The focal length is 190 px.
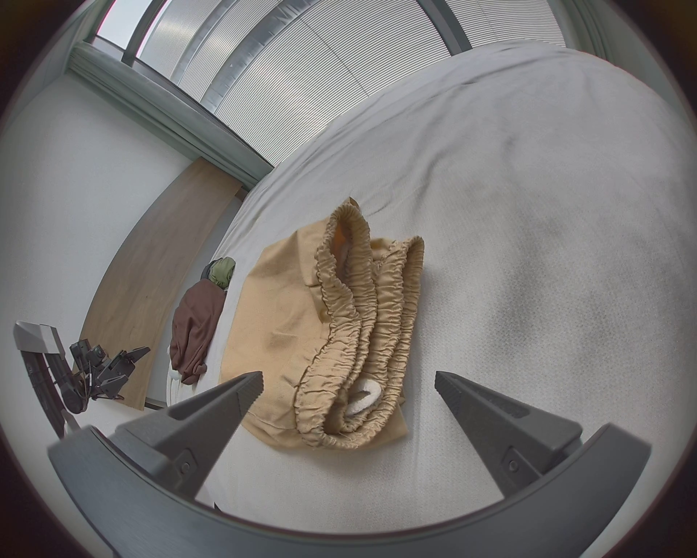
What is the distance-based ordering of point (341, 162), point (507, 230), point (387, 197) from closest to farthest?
point (507, 230) < point (387, 197) < point (341, 162)

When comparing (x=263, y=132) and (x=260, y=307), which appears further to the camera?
(x=263, y=132)

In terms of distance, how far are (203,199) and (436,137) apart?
131.0cm

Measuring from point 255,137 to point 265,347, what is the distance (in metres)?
1.40

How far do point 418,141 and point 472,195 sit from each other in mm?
156

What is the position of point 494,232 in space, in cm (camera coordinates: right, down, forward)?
(10.8, -3.4, 11.4)

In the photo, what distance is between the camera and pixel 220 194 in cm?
104.9

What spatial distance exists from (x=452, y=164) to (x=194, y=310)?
2.148 ft

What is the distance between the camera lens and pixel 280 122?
92.0cm

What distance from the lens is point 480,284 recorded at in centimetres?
10.8

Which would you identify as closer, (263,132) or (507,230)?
(507,230)

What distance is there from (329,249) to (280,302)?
0.11 meters

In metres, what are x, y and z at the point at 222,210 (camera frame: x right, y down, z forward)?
(-0.816, -0.448, 1.043)

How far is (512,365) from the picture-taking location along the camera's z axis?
77 mm

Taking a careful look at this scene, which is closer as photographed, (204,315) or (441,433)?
(441,433)

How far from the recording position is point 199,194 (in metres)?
0.93

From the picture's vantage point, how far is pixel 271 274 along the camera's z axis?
0.23m

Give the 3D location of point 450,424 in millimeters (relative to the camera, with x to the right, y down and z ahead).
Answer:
(59, 83, 83)

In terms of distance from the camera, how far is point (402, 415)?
9.7 cm

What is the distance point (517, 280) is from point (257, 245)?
0.50 m

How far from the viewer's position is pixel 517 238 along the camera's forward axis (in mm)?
101

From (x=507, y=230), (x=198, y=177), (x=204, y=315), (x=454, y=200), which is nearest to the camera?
(x=507, y=230)

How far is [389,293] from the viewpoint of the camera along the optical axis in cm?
11.7
